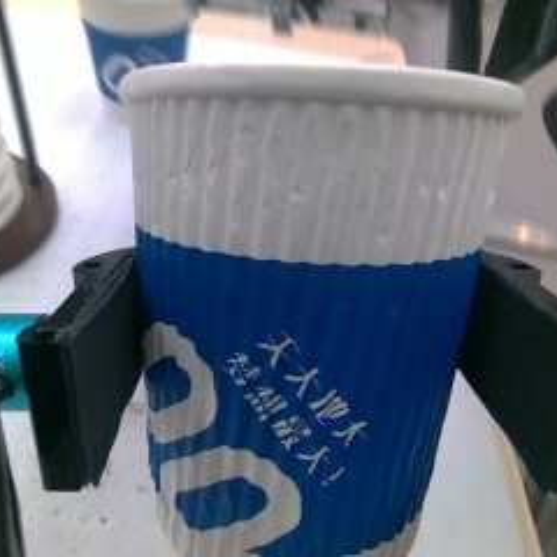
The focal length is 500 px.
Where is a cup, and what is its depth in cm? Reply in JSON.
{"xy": [316, 168], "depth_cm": 6.4}
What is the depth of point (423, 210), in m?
0.068
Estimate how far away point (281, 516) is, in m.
0.081
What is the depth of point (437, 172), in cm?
6.7
